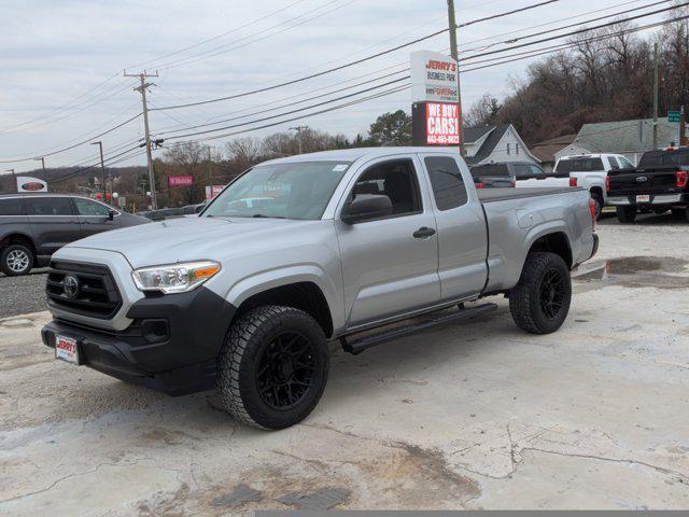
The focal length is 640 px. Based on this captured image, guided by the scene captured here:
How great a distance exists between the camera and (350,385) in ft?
17.2

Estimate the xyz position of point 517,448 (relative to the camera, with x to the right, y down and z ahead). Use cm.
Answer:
(104, 114, 384)

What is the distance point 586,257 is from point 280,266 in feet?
13.8

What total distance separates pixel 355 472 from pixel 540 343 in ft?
10.6

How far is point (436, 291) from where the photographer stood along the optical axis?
5285 millimetres

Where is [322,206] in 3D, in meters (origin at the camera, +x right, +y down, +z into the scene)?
(-0.16, -0.39, 4.74)

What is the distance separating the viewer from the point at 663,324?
675 centimetres

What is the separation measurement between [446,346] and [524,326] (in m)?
0.82

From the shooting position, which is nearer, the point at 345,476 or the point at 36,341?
the point at 345,476

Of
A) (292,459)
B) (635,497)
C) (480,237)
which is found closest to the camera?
(635,497)

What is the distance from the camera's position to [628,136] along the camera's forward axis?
64.4 meters

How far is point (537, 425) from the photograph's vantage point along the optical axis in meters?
4.18

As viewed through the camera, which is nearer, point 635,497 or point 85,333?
point 635,497

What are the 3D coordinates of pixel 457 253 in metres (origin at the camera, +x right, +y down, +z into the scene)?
(0.97, -0.04, 5.48)

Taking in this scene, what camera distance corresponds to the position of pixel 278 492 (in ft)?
11.2

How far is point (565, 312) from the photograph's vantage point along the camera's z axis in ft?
22.0

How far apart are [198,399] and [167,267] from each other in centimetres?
161

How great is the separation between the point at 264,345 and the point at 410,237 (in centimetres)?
162

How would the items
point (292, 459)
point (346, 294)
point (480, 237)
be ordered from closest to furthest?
point (292, 459) < point (346, 294) < point (480, 237)

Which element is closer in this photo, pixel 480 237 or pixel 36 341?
pixel 480 237

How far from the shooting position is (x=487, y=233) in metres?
5.78

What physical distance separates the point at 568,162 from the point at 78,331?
66.1ft

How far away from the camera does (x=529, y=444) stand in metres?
3.90
